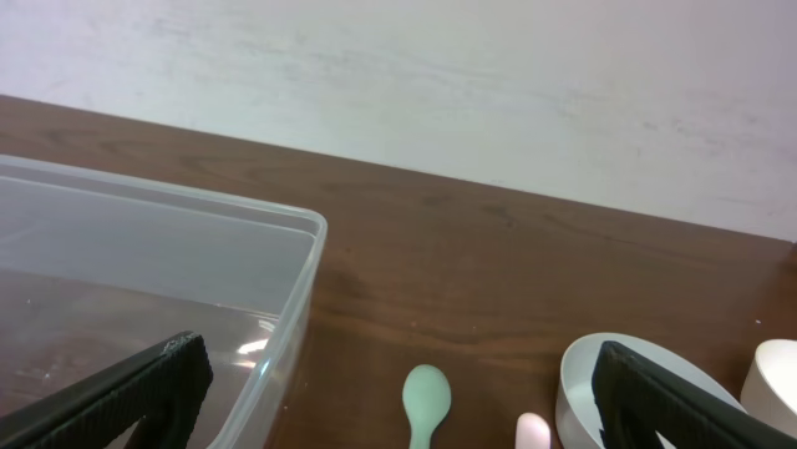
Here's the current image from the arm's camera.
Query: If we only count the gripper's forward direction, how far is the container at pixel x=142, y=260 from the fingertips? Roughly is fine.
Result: Still 0.20 metres.
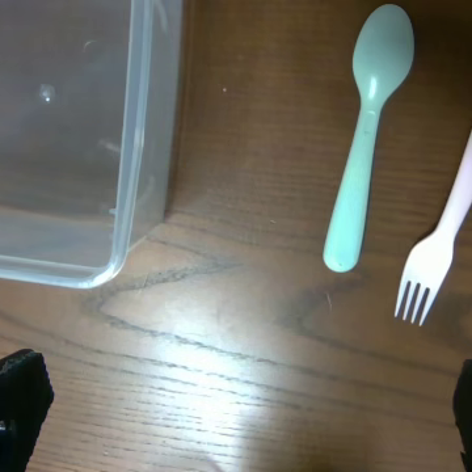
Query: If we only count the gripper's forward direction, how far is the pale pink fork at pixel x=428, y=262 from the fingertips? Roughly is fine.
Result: Still 0.16 metres.
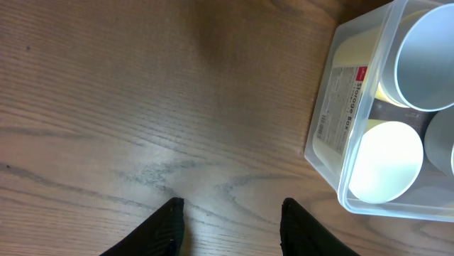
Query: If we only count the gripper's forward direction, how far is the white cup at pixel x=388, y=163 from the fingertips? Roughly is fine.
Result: Still 0.10 metres.
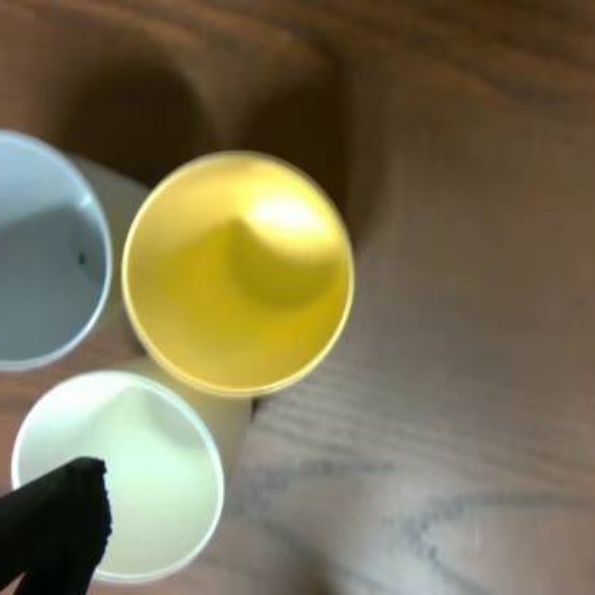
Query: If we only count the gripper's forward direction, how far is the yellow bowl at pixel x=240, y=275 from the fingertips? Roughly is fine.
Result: Still 0.16 metres.
